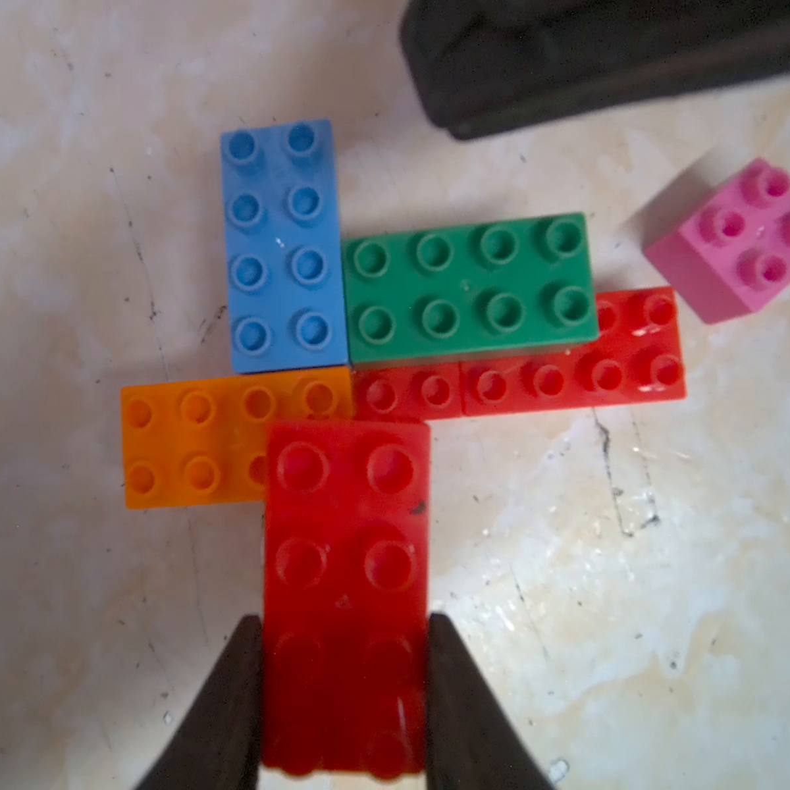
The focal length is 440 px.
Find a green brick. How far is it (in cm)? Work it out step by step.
Pixel: (463, 291)
Opposite edges: (346, 306), (592, 278)
Size in pixels = √((592 − 346)² + (306 − 278)²) = 248 px
Real size ≈ 6.3 cm
Depth = focal length × real size ÷ size in pixels = 440 × 6.3 ÷ 248 = 11.2 cm
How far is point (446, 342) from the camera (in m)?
0.12
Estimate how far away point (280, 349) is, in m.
0.12
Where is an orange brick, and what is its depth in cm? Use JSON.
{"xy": [195, 426], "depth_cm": 11.7}
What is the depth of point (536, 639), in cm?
14.5
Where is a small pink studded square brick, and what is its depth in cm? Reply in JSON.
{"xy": [748, 242], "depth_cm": 12.8}
